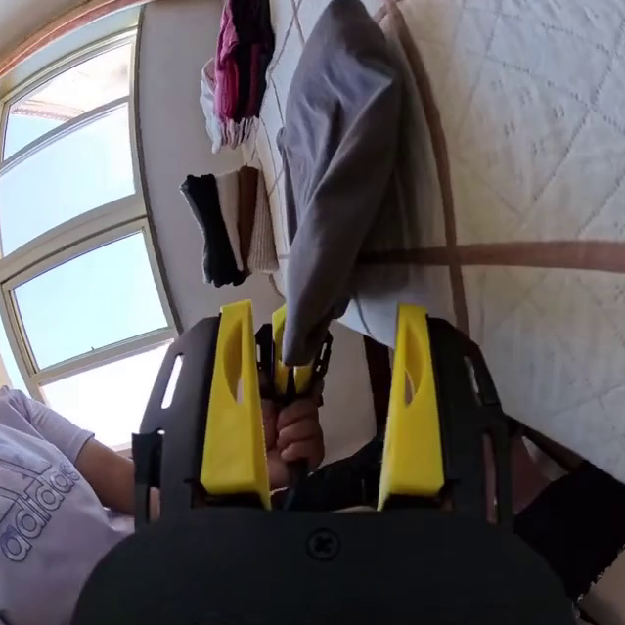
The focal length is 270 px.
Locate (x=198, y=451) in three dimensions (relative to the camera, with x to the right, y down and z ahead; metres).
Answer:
(-0.032, 0.036, 0.064)

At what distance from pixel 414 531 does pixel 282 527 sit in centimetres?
2.7

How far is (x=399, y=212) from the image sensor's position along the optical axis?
0.208m

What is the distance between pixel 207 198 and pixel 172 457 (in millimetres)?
1025

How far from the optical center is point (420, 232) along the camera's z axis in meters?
0.191

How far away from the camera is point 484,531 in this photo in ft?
0.124

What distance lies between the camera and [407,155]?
17.5cm

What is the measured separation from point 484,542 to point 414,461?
27 mm

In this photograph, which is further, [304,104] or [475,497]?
[304,104]

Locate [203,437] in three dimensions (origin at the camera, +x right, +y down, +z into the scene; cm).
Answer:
(-3.1, 3.4, 6.8)

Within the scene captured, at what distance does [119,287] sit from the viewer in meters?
1.596

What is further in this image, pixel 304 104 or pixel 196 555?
pixel 304 104

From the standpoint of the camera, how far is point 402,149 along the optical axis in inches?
6.98

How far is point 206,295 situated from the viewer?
1465 mm

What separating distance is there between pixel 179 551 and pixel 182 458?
0.087 ft

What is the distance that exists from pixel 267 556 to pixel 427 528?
32 millimetres

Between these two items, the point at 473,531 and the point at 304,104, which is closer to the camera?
the point at 473,531

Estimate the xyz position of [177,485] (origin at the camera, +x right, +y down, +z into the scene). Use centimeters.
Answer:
(-3.5, 4.3, 5.6)

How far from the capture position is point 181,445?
6.5cm

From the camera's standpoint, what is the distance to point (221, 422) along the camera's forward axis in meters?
0.070

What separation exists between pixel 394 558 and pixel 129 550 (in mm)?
56
